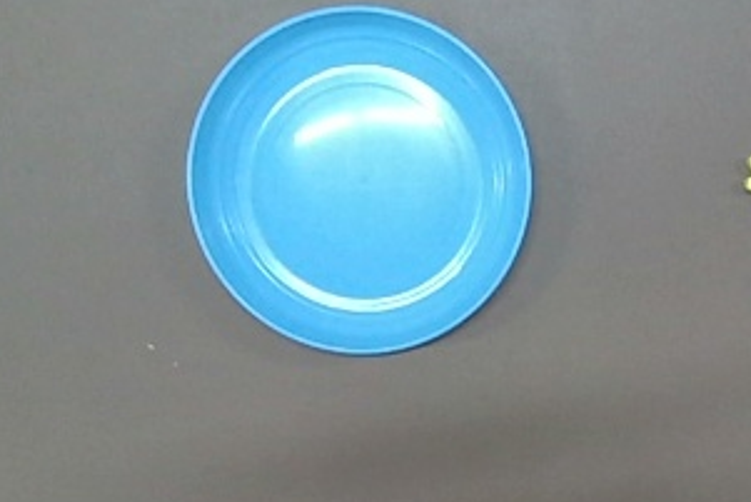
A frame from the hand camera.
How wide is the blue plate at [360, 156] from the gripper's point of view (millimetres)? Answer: 197 mm
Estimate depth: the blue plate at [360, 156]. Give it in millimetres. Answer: It's 569 mm away.
